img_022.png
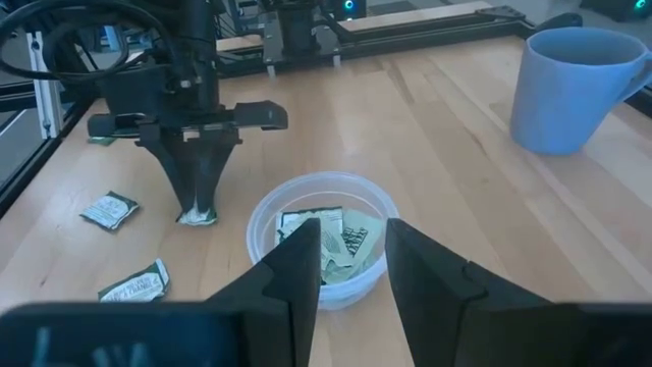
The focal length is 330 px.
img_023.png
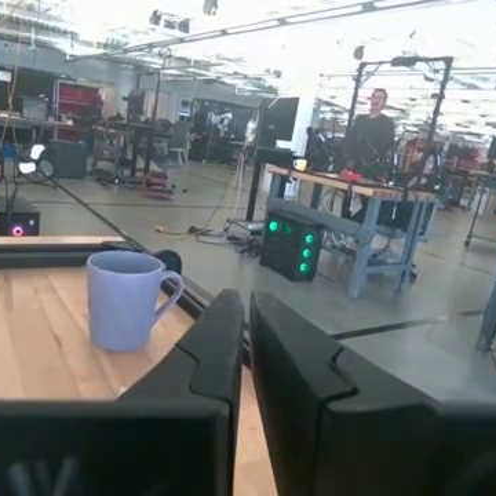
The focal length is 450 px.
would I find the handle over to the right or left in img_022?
Right
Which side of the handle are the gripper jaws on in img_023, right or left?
Right
